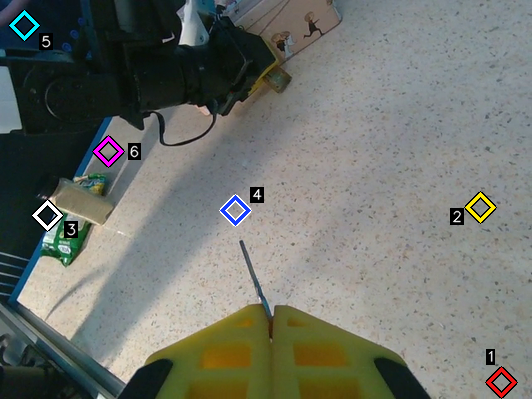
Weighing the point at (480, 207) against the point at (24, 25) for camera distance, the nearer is the point at (480, 207).
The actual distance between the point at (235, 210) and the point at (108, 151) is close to 415mm.
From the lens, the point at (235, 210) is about 382mm away.
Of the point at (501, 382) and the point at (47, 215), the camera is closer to the point at (501, 382).
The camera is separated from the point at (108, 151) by 661mm.
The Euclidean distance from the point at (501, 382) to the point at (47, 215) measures 806mm.
